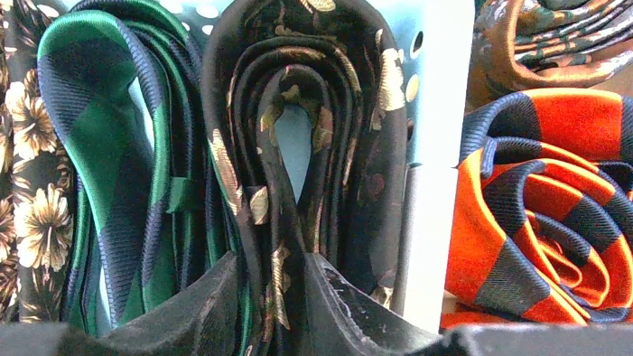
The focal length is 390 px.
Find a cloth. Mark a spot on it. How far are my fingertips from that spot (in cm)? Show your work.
Where the fingertips would meet: pixel (272, 261), depth ~ 14.9 cm
Cloth: pixel (303, 52), depth ~ 15.0 cm
Forward = object depth - fingertip depth = 15.0 - 14.9 = 0.1 cm
Right of the fingertips ~ 1.2 cm
Down from the fingertips ~ -8.0 cm
Distance = sqrt(forward**2 + right**2 + down**2) = sqrt(0.1**2 + 1.2**2 + (-8.0)**2) = 8.1 cm
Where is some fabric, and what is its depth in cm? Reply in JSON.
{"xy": [572, 267], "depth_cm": 16.5}
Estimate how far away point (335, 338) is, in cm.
8.2
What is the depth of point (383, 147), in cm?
12.8
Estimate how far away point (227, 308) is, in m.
0.11
